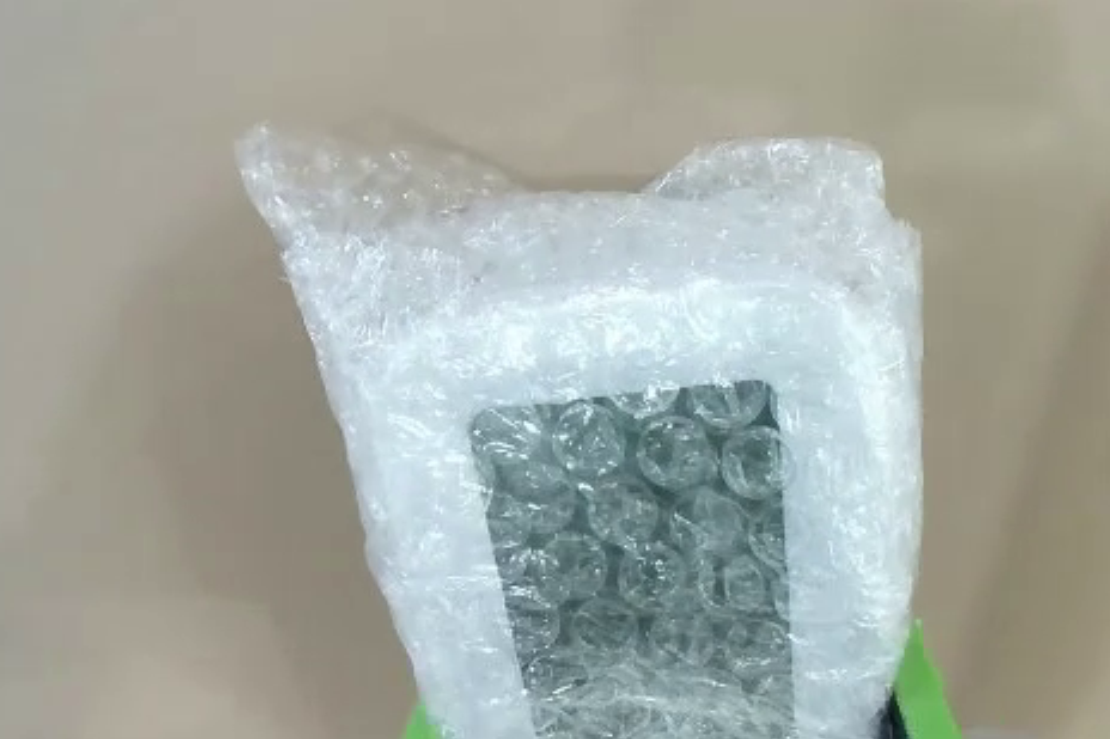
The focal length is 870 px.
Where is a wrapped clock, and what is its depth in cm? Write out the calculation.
Position in the image: (620, 589)
Endpoints: (369, 552), (915, 552)
Size in the image = 915 − 369 = 546 px
Actual size ≈ 7.3 cm
Distance from the camera = focal length × actual size / size in the image = 870 × 7.3 / 546 = 11.6 cm
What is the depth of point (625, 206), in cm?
10.6
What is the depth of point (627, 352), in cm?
10.0
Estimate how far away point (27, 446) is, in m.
0.171
